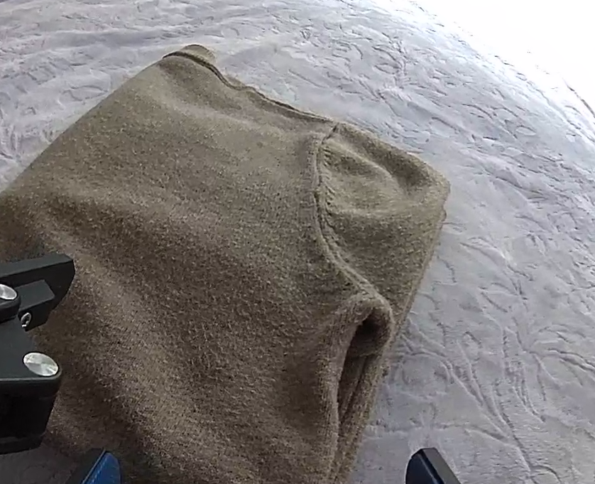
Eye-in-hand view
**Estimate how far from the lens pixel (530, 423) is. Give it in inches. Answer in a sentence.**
From where the picture was taken, pixel (530, 423) is about 8.3in away.

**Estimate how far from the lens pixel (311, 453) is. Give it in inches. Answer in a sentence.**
From where the picture was taken, pixel (311, 453) is about 5.1in away.

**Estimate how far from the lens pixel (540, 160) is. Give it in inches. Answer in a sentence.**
From where the picture was taken, pixel (540, 160) is about 17.3in away.

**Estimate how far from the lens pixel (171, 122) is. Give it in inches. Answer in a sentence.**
From where the picture was taken, pixel (171, 122) is about 9.2in away.

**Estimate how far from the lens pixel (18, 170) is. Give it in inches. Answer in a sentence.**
From where the picture was taken, pixel (18, 170) is about 9.0in away.

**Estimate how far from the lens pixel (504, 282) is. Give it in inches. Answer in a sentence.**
From where the picture was taken, pixel (504, 282) is about 11.1in away.

